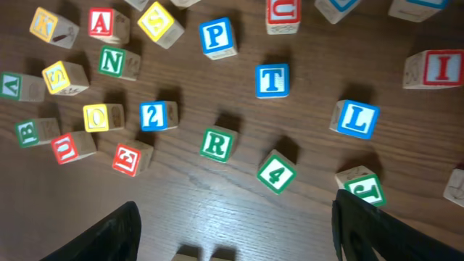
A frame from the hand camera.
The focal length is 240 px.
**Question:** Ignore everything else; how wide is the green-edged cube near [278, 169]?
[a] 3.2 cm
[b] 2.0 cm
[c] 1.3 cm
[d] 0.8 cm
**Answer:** a

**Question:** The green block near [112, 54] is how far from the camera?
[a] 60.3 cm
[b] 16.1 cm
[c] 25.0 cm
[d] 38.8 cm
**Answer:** c

